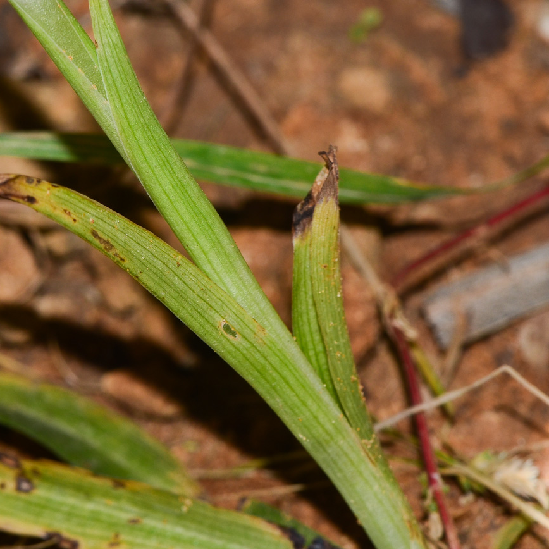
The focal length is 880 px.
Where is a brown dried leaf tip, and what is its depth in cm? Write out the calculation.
Position in the image: (317, 192)
Edge pixels: (295, 237), (336, 148)
Size in the image = sqrt((336 - 295)^2 + (237 - 148)^2) = 98 px
Real size ≈ 1.3 cm
Depth = focal length * real size / size in the image = 880 * 1.3 / 98 = 11.7 cm
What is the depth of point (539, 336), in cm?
16.9
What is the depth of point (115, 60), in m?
0.117
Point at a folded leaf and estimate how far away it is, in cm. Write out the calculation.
Position in the image: (240, 353)
Edge pixels: (0, 174), (425, 548)
Size in the image = sqrt((425 - 0)^2 + (548 - 174)^2) = 566 px
Real size ≈ 7.7 cm
Depth = focal length * real size / size in the image = 880 * 7.7 / 566 = 12.0 cm
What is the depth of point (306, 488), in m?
0.155
